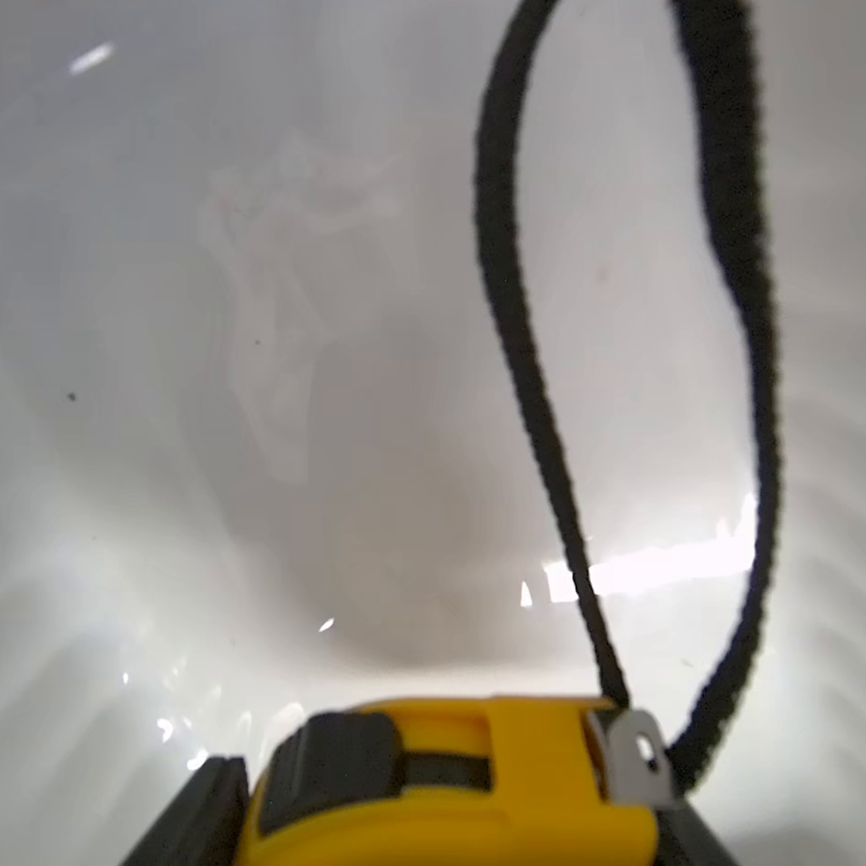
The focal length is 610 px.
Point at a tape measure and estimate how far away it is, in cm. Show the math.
Position in the image: (448, 841)
Edges: (236, 855), (654, 855)
Size in pixels = 654 − 236 = 418 px
Real size ≈ 4.8 cm
Depth = focal length × real size / size in pixels = 610 × 4.8 / 418 = 7.0 cm
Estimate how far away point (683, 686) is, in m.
0.13
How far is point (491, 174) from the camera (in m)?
0.09
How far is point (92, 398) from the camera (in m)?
0.11
